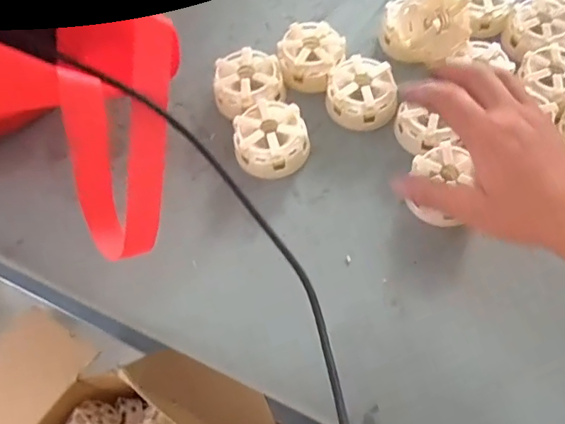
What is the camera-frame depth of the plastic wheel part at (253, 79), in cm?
48.1
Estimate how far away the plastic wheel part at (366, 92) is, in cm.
47.1
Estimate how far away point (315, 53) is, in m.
0.479
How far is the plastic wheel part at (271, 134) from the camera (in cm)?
44.9
